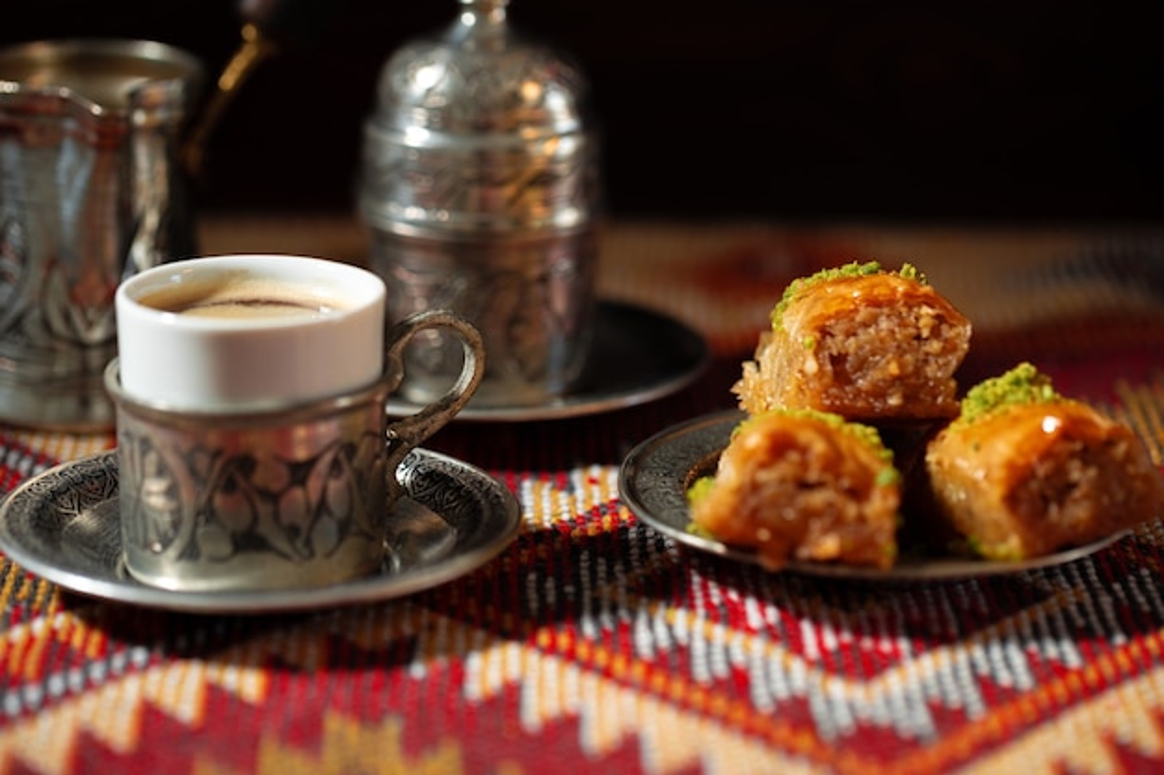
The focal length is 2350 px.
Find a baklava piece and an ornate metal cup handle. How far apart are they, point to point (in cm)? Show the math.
Baklava piece: pixel (859, 348), depth ≈ 53.0 cm
Ornate metal cup handle: pixel (443, 404), depth ≈ 53.1 cm
Difference in the image plane ≈ 9.5 cm
Depth difference = 53.1 - 53.0 = 0.1 cm
Distance = √(difference in the image plane² + depth difference²) = √(9.5² + 0.1²) = 9.5 cm
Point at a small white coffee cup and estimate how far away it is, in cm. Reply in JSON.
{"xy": [263, 420], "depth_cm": 48.2}
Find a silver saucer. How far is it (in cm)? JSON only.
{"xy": [698, 456], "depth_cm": 56.0}
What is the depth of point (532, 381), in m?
0.637
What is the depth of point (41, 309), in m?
0.621
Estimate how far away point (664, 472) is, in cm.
54.8
